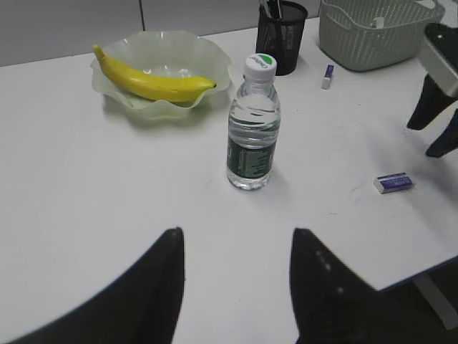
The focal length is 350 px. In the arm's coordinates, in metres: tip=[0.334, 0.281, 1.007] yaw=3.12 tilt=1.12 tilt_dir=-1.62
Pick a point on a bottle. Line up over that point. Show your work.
Bottle: pixel (255, 109)
Going straight down, the gripper lands: below the image
Offset right in the image ≈ 0.030 m
Offset up in the image ≈ 0.228 m
Image right, in the arm's axes = (cos(yaw), sin(yaw)) = (cos(3.12), sin(3.12)) = (-1.000, 0.022)
Image up, in the arm's axes = (-sin(yaw), cos(yaw)) = (-0.022, -1.000)
Move = offset right · image right + offset up · image up = 0.030 · (-1.000, 0.022) + 0.228 · (-0.022, -1.000) = (-0.035, -0.227) m
Goal = tip + move = (0.334, 0.281) + (-0.035, -0.227) = (0.299, 0.054) m
Distance to move = √((-0.035)² + (-0.227)²) = 0.230 m
Already lined up (within 0.02 m)? 0.230 ≥ 0.02, so no
